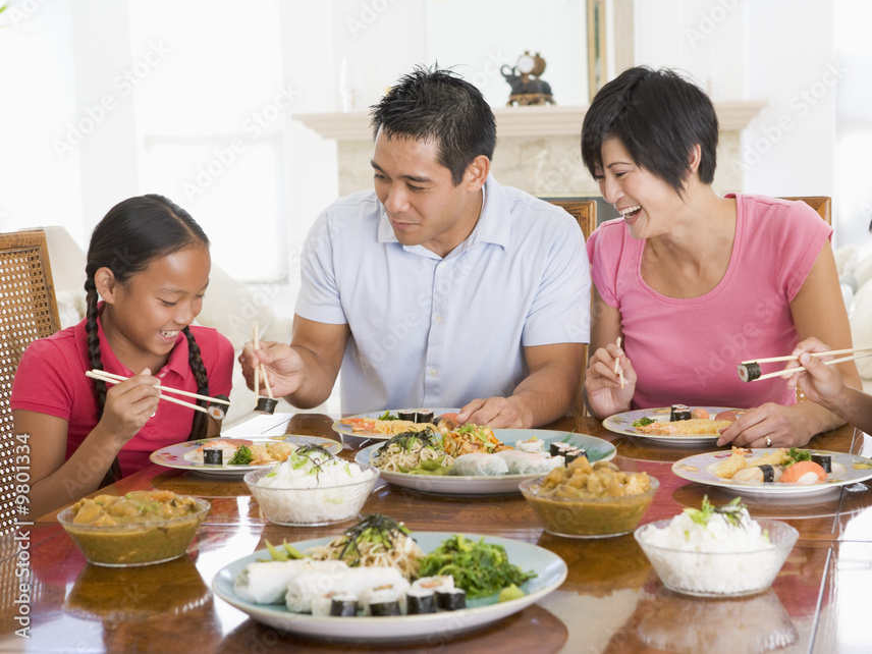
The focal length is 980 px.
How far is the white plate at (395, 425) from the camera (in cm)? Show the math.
Opposite edges: (333, 429), (445, 412)
True size ≈ 18.6 cm
Size in the image = √((445 - 333)² + (429 - 412)²) = 113 px
Distance from the camera = focal length · true size / size in the image = 980 · 18.6 / 113 = 161.3 cm
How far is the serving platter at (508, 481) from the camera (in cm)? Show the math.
Opposite edges: (380, 473), (616, 450)
True size ≈ 30.6 cm
Size in the image = √((616 - 380)² + (473 - 450)²) = 237 px
Distance from the camera = focal length · true size / size in the image = 980 · 30.6 / 237 = 126.5 cm
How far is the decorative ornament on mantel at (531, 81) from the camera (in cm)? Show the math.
Opposite edges: (527, 50), (527, 105)
True size ≈ 30.6 cm
Size in the image = 105 - 50 = 55 px
Distance from the camera = focal length · true size / size in the image = 980 · 30.6 / 55 = 545.2 cm
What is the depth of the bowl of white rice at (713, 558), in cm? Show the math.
Opposite edges: (637, 542), (798, 532)
True size ≈ 14.9 cm
Size in the image = √((798 - 637)² + (542 - 532)²) = 161 px
Distance from the camera = focal length · true size / size in the image = 980 · 14.9 / 161 = 90.7 cm
